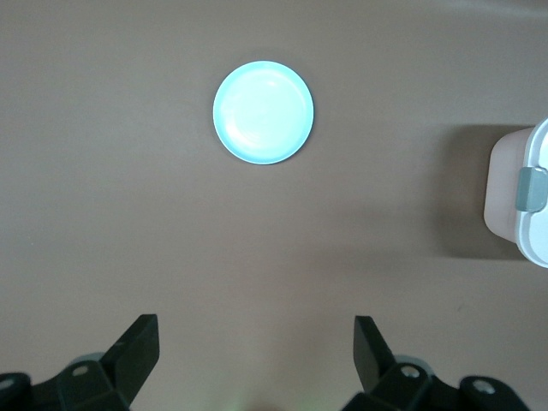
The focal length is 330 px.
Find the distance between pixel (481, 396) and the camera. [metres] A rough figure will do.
0.09 metres, roughly.
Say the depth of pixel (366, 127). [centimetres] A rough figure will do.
63 centimetres or so.
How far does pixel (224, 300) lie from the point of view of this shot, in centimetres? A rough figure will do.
68 centimetres, roughly.
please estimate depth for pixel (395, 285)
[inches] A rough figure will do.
Around 26 inches.
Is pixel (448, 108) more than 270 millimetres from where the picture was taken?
yes
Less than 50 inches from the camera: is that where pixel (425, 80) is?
yes
